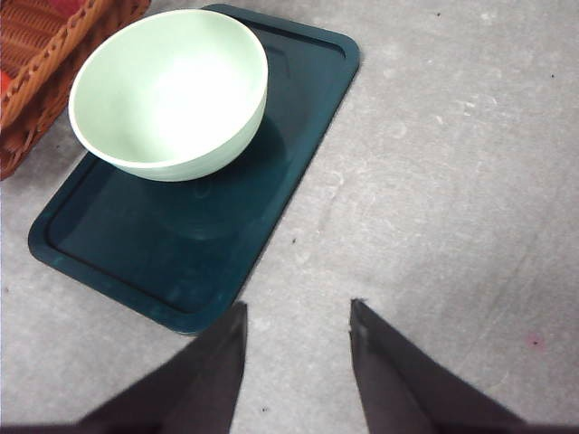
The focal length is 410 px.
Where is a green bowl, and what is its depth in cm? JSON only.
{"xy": [167, 101], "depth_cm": 32.3}
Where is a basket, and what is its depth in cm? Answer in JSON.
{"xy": [47, 47], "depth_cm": 28.8}
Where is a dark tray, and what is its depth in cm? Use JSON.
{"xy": [172, 249], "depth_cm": 28.6}
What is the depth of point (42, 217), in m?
0.304
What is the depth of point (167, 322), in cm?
25.9
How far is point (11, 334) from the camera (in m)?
0.276
